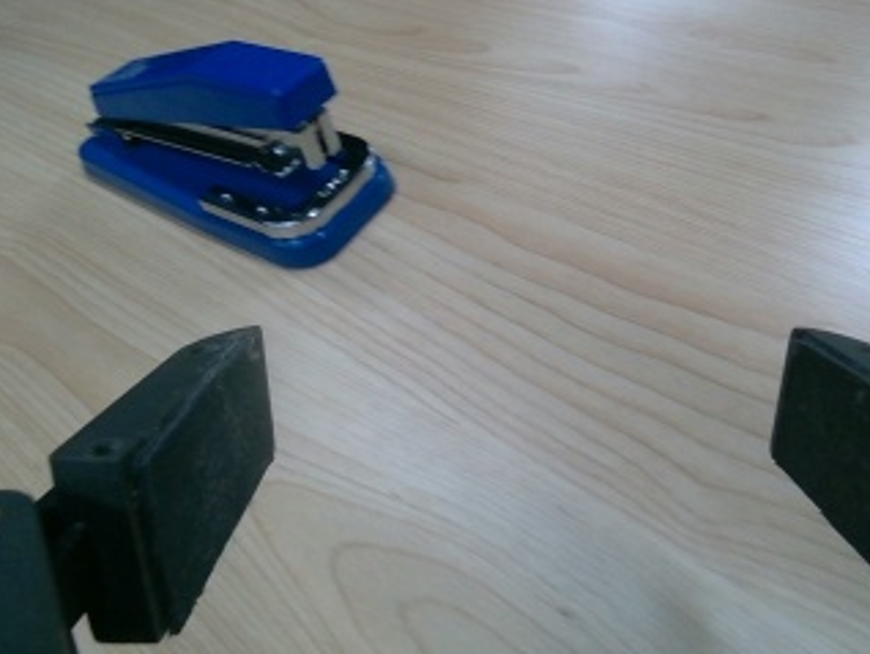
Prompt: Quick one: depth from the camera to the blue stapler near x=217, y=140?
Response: Roughly 0.212 m.

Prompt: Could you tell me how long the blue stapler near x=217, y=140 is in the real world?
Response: around 0.110 m

